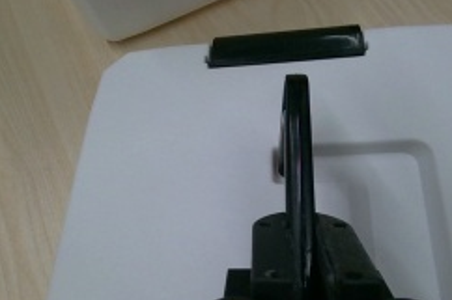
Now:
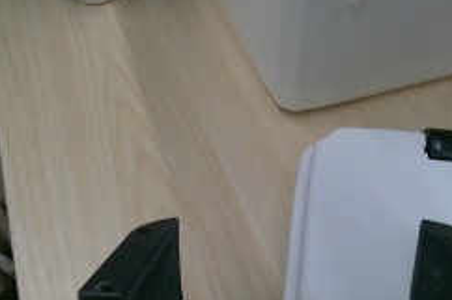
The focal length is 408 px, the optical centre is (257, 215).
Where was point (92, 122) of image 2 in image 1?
out of view
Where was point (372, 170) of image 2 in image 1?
[154, 88]
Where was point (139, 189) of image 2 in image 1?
out of view
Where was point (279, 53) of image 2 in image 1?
out of view
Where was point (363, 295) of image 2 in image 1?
[126, 209]
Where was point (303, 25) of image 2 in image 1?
out of view
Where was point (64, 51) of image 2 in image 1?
out of view
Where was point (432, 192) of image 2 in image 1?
[207, 102]
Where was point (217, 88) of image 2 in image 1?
[51, 29]
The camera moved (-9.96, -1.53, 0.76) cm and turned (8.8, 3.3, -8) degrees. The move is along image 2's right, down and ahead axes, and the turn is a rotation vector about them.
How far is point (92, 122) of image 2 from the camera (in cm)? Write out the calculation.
Same point in image 1: out of view, so can't triangulate
Estimated depth ~ 22.9 cm
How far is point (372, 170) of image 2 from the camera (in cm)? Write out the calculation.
Same point in image 1: (154, 88)
Lens distortion: small
With the camera's turn undone = (154, 88) rotated by (-8.8, -3.3, 8) degrees = (147, 138)
Parallax in x = 147 - 372 = -225 px
Pixels from centre = 147 - 257 = -110 px
Depth = (focal length * move right - pixels from centre * move ahead) / parallax = (408 * (-9.96) - (-110) * 0.76) / (-225) = (-4063.68 - (-83.6)) / (-225) = -3980.08 / (-225) = 17.7 cm
